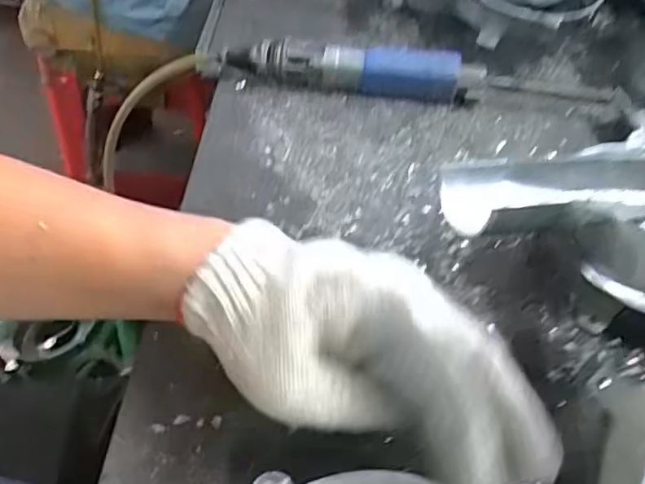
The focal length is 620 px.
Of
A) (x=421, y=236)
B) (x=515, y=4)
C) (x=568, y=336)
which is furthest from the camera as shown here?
(x=515, y=4)

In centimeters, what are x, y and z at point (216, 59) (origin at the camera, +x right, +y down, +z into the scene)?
(-8.2, -14.1, 47.9)

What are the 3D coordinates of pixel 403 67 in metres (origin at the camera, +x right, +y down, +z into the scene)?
(0.061, -0.131, 0.463)

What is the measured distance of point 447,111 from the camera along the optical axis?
472mm

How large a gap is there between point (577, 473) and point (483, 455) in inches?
4.90

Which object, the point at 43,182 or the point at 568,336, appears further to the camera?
the point at 568,336

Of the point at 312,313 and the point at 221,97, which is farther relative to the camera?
the point at 221,97

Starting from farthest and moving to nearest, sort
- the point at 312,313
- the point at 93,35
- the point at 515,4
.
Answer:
1. the point at 93,35
2. the point at 515,4
3. the point at 312,313

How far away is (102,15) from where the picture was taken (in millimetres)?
838

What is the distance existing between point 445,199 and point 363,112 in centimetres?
14.2

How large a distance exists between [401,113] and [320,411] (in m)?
0.279

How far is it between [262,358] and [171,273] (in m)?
0.061

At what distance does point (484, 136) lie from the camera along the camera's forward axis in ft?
1.534

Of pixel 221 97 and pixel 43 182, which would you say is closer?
pixel 43 182

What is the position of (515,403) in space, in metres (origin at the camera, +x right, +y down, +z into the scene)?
(0.078, 0.066, 0.251)

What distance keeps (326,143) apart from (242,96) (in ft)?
0.260

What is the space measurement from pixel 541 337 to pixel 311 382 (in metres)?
0.178

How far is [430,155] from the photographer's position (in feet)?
1.480

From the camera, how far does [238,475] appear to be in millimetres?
317

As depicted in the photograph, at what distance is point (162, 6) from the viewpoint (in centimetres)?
81.9

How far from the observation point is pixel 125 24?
84.4cm

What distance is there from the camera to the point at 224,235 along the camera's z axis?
28.6 centimetres

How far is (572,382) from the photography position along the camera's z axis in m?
0.353
